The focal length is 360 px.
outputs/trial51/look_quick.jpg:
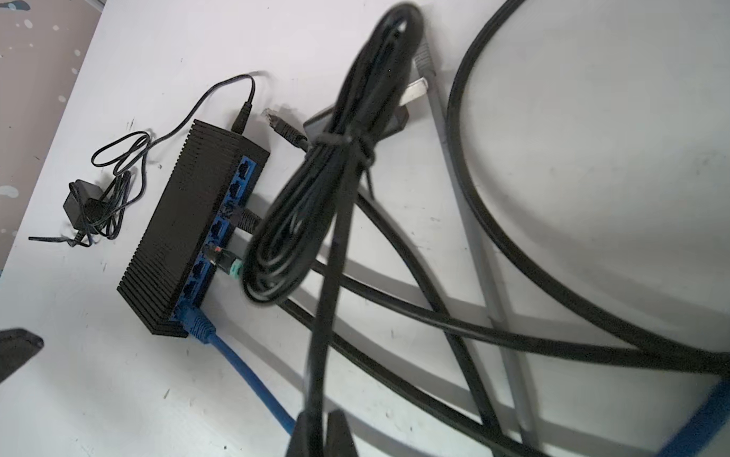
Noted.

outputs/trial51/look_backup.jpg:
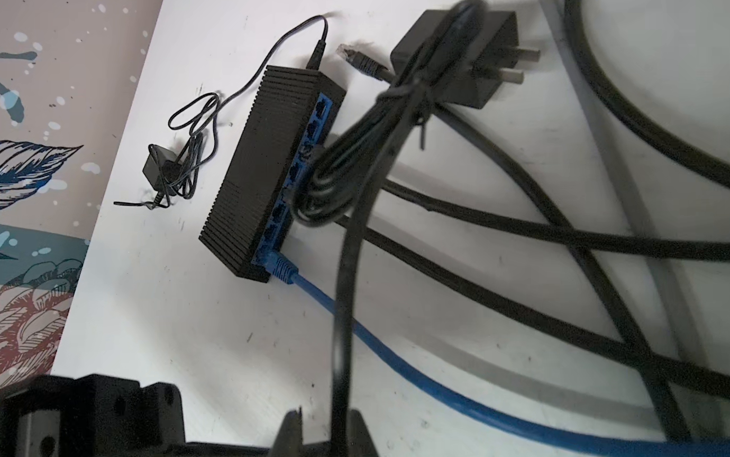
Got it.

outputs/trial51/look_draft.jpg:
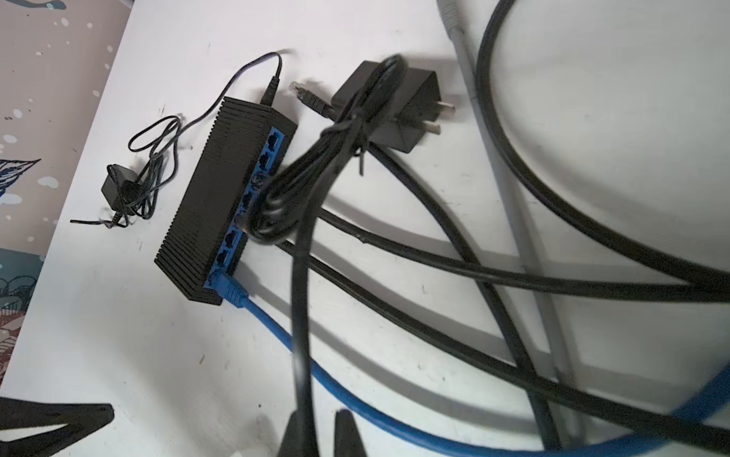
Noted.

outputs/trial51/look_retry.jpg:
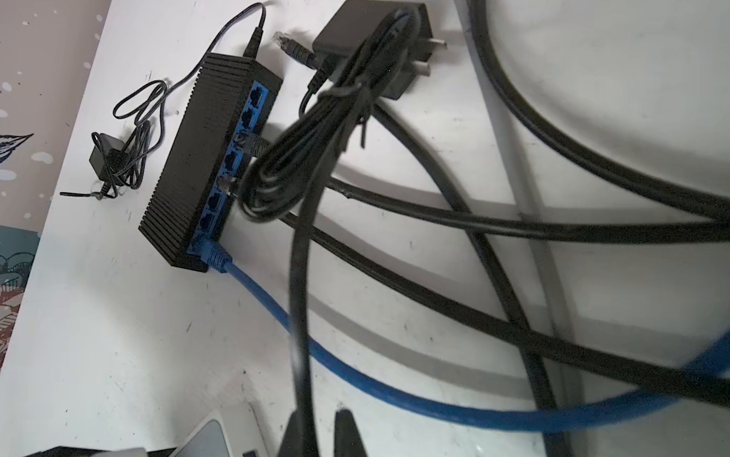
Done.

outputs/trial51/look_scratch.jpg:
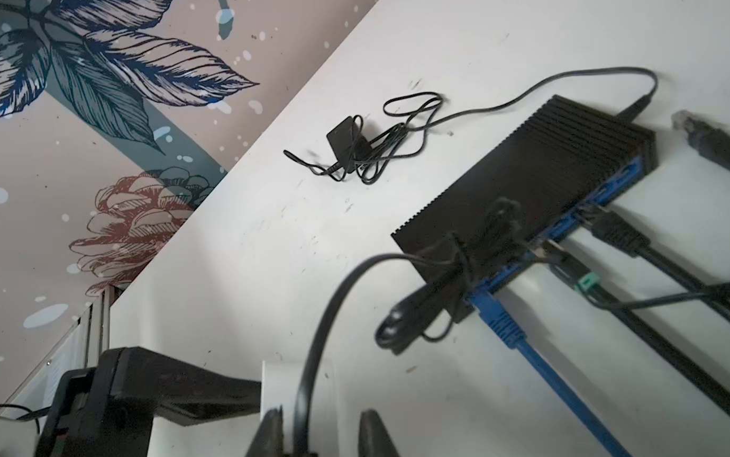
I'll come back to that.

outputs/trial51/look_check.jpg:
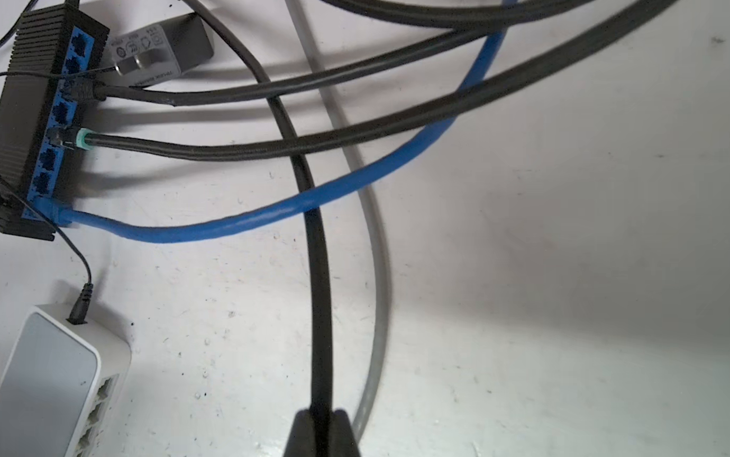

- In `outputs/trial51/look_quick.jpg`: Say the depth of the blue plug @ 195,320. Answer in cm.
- 22.4 cm
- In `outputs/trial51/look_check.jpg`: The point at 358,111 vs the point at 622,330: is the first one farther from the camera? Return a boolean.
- true
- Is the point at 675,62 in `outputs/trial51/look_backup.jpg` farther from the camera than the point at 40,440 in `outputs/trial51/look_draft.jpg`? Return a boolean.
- false
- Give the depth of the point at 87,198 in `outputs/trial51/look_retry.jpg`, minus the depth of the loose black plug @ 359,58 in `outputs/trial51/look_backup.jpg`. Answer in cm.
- 17.2 cm
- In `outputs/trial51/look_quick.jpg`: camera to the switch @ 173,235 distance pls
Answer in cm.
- 24.3 cm
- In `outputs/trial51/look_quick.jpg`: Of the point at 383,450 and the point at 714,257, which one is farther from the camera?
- the point at 383,450
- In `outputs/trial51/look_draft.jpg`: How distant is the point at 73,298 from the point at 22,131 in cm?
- 30.1 cm
